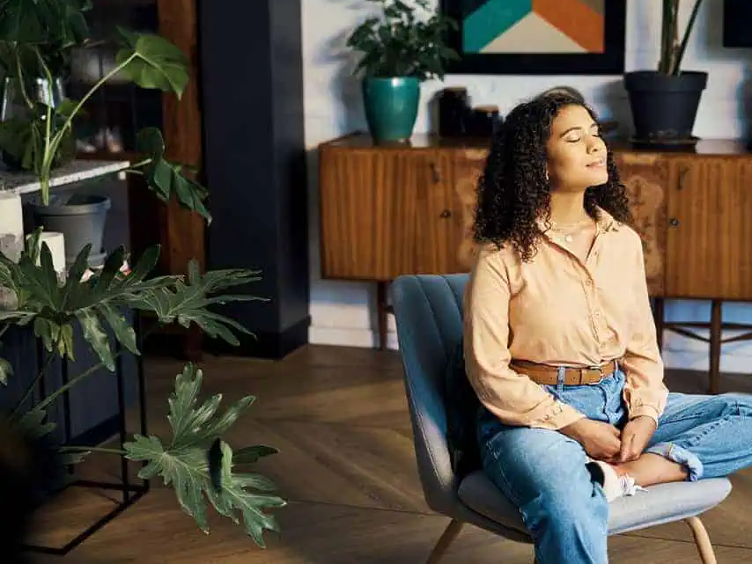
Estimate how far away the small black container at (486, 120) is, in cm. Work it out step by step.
Edges: (468, 122), (501, 122)
Physical size: about 12.5 cm
Size in the image = 501 - 468 = 33 px
Focal length: about 1190 px
Distance = focal length * physical size / size in the image = 1190 * 12.5 / 33 = 450.8 cm
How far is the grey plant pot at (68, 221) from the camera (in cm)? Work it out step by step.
Edges: (31, 207), (111, 207)
Physical size: about 20.3 cm
Size in the image = 111 - 31 = 80 px
Distance = focal length * physical size / size in the image = 1190 * 20.3 / 80 = 302.0 cm
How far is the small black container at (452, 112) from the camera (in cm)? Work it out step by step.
Edges: (454, 87), (454, 138)
Physical size: about 19.4 cm
Size in the image = 138 - 87 = 51 px
Distance = focal length * physical size / size in the image = 1190 * 19.4 / 51 = 452.7 cm
